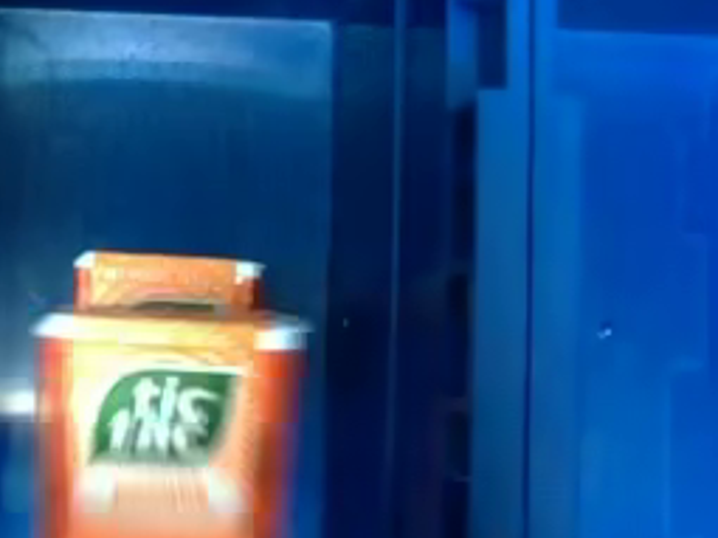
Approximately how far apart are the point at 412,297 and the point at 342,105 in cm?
6.6

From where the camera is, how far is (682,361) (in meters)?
0.23

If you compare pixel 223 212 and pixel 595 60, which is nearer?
pixel 223 212

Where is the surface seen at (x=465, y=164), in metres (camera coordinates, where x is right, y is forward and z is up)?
(0.014, 0.138, 0.015)

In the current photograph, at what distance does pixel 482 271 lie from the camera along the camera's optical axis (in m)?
0.13

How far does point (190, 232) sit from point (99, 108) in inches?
1.37

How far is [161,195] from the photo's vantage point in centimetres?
20.2

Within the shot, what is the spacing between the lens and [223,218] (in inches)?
8.10

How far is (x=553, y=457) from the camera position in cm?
13.1

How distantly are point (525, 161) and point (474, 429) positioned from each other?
37mm

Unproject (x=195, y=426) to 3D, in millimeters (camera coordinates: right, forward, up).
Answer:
(-27, 150, -26)

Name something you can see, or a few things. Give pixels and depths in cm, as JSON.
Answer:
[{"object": "tray", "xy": [499, 215], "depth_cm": 13.3}, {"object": "orange candy box", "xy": [161, 508], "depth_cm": 15.0}]

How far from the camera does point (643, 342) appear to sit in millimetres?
227

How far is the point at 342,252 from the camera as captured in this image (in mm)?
199

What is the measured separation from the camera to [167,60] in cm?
20.6

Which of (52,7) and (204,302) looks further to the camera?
(52,7)

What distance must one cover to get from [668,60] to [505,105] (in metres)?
0.12

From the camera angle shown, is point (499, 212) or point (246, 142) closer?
point (499, 212)
